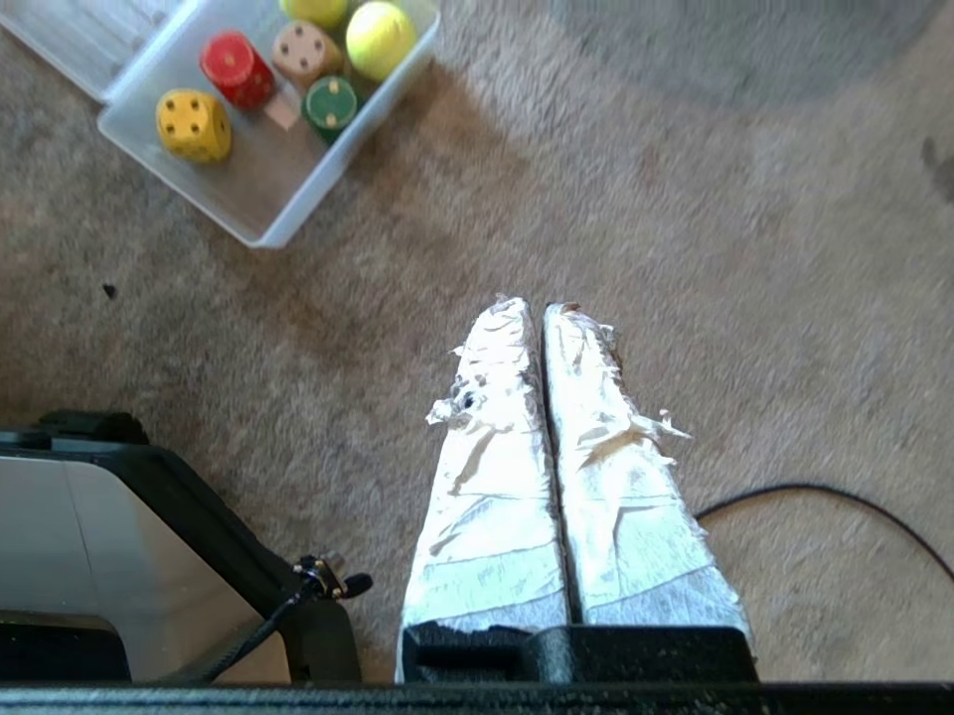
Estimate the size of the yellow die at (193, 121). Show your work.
Physical size ≈ 6.2 cm
Endpoints: (193, 90), (193, 160)
Size in the image = 160 - 90 = 70 px
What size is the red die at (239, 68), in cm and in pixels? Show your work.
Physical size ≈ 4.8 cm
Endpoints: (216, 86), (258, 55)
Size in the image = √((258 - 216)² + (86 - 55)²) = 52 px
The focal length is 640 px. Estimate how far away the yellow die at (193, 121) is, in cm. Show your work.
Depth = focal length × physical size / size in the image = 640 × 6.2 / 70 = 56.7 cm
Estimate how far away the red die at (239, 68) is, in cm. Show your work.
Depth = focal length × physical size / size in the image = 640 × 4.8 / 52 = 59.1 cm
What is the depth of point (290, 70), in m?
0.588
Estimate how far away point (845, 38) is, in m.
0.655
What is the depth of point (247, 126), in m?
0.634
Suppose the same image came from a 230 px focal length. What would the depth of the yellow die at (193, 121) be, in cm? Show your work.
Depth = focal length × physical size / size in the image = 230 × 6.2 / 70 = 20.4 cm
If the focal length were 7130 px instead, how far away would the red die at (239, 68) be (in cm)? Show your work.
Depth = focal length × physical size / size in the image = 7130 × 4.8 / 52 = 658.2 cm
